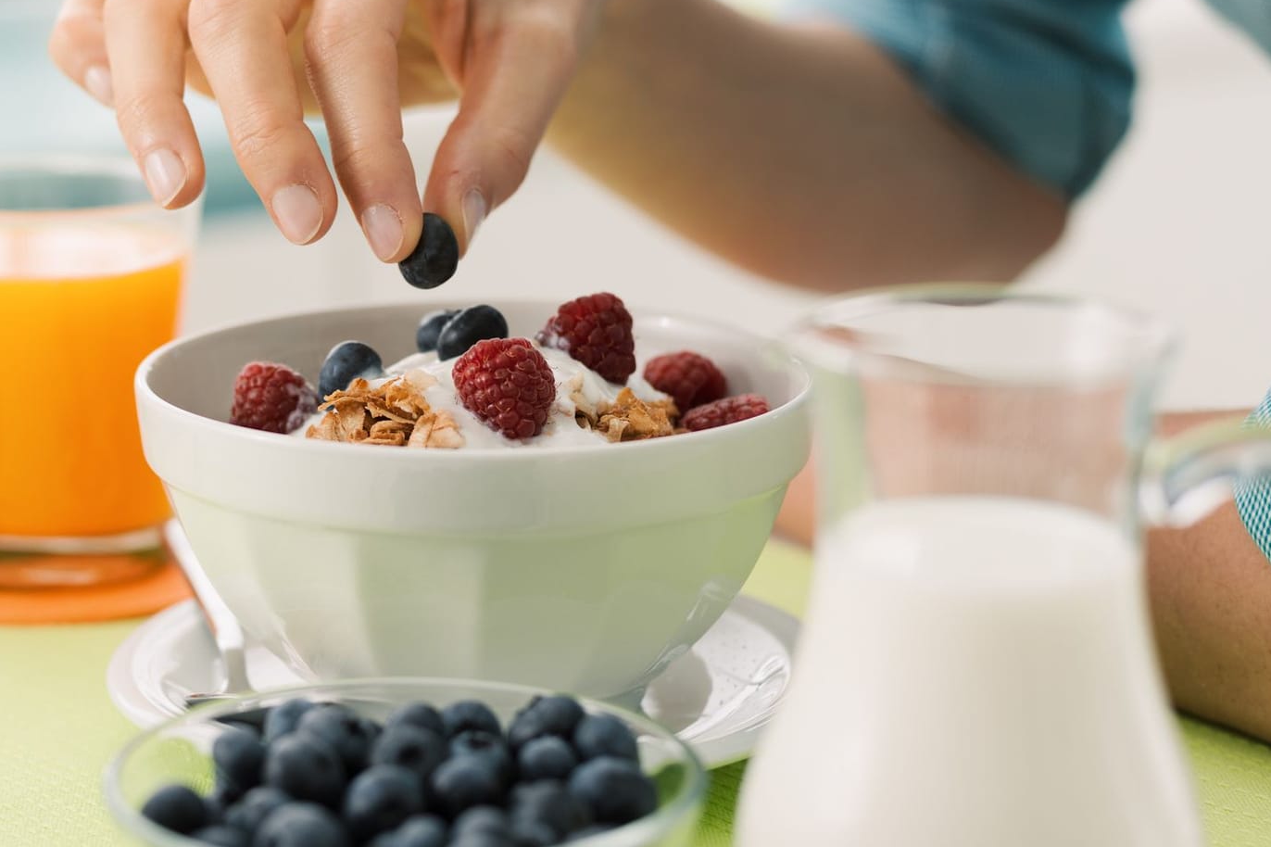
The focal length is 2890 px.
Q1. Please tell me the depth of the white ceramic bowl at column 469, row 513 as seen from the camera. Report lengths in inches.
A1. about 23.8 inches

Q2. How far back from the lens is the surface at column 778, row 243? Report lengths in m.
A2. about 1.030 meters

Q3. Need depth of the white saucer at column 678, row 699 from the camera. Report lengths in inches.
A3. about 25.9 inches

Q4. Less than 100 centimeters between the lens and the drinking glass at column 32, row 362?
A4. yes

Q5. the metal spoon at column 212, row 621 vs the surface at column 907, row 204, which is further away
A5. the surface at column 907, row 204

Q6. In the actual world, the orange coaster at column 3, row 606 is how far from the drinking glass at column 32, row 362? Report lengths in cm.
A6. about 6.6 centimeters

